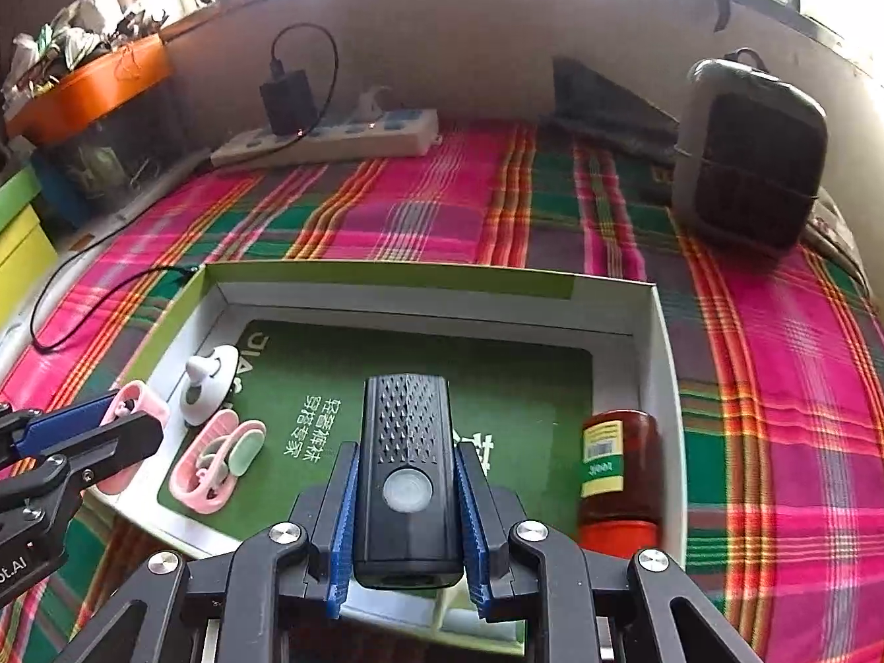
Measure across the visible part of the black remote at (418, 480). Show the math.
Real span ≈ 2.6 cm
Opposite edges: (358, 482), (453, 479)
Span in pixels = √((453 − 358)² + (482 − 479)²) = 95 px
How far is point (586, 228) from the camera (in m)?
0.246
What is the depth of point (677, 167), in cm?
21.8
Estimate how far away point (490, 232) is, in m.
0.253
